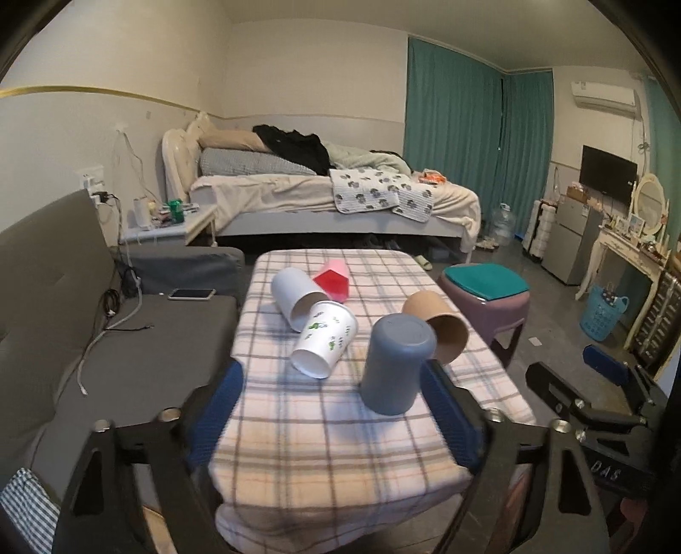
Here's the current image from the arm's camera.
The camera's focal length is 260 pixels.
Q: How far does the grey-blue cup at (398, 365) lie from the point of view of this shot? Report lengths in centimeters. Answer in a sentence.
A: From the look of it, the grey-blue cup at (398, 365) is 23.5 cm from the camera.
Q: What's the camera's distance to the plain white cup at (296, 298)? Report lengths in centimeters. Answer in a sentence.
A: The camera depth at the plain white cup at (296, 298) is 36.3 cm.
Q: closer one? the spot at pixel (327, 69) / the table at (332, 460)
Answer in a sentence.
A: Weighing the spot at pixel (327, 69) against the table at (332, 460) for camera distance, the nearer is the table at (332, 460).
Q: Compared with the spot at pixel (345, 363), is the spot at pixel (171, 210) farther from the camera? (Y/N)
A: Y
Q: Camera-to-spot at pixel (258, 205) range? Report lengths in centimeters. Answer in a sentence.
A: Along the camera's viewing axis, the spot at pixel (258, 205) is 146.6 cm out.
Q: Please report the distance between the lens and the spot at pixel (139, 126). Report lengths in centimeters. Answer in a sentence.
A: The camera sees the spot at pixel (139, 126) at a depth of 88.9 cm.
